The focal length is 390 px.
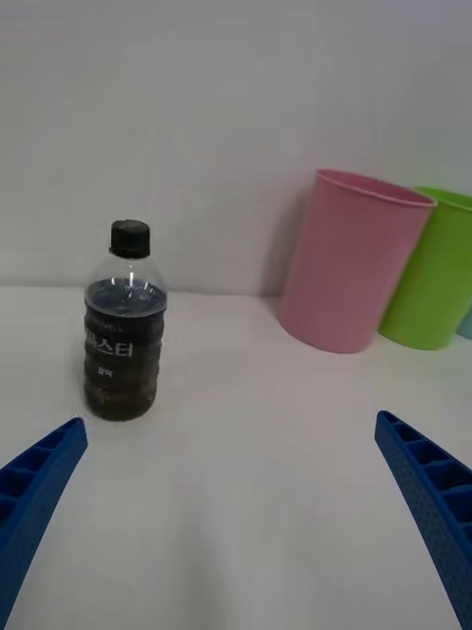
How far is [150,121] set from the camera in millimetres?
486

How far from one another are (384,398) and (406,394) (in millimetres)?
39

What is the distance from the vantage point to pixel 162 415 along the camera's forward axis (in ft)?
1.249

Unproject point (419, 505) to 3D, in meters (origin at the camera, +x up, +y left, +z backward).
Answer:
(-0.055, -0.054, -0.112)

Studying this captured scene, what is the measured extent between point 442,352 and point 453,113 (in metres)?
0.371

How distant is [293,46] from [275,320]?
36.8 cm

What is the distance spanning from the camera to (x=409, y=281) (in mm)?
579

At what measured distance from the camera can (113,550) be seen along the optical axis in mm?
253

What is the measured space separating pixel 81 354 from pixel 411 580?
1.227 ft

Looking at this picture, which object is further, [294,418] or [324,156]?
[324,156]

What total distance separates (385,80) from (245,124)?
21.0cm

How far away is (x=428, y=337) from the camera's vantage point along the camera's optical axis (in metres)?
0.600

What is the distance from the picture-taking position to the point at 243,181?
0.557 metres

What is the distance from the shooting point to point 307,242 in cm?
52.3

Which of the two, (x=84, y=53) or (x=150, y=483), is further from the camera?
(x=84, y=53)

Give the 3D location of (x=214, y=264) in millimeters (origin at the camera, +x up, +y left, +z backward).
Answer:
(84, 31, -614)

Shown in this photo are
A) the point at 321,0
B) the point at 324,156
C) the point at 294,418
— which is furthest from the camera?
the point at 324,156

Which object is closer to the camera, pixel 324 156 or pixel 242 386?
pixel 242 386

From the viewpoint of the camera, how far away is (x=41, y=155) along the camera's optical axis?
0.474 meters

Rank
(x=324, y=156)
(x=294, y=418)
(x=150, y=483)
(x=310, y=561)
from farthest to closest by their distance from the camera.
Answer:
1. (x=324, y=156)
2. (x=294, y=418)
3. (x=150, y=483)
4. (x=310, y=561)

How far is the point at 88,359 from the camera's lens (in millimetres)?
341

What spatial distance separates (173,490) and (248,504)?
0.060 metres

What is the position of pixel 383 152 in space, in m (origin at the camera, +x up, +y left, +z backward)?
(0.253, -0.229, -0.589)
